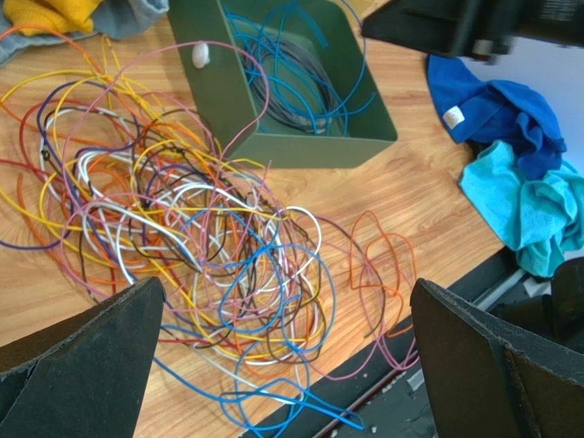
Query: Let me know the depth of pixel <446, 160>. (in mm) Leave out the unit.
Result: 653
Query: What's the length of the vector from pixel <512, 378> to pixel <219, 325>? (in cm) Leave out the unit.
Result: 25.5
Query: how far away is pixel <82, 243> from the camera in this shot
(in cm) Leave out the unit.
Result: 28.8
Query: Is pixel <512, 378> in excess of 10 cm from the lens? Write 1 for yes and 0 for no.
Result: 0
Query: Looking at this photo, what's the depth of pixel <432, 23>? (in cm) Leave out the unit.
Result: 31.3
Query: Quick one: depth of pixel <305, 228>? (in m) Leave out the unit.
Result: 0.419
